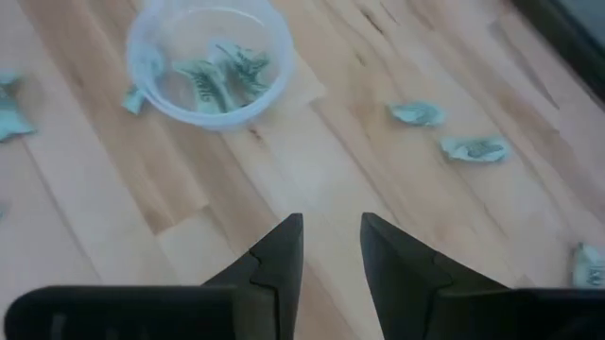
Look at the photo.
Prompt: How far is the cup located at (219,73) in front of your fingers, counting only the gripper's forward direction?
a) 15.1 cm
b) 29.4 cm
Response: a)

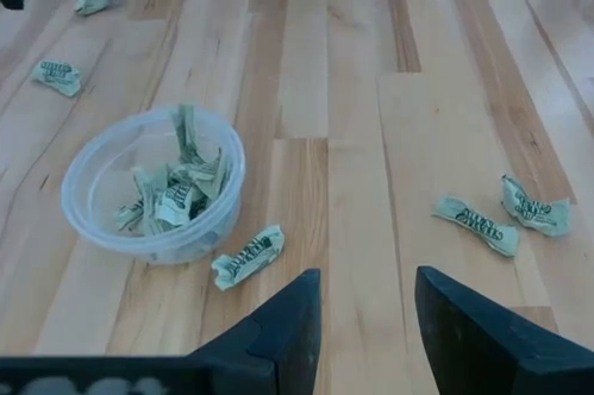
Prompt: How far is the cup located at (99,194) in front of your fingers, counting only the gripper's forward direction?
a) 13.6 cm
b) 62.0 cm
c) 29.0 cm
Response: a)

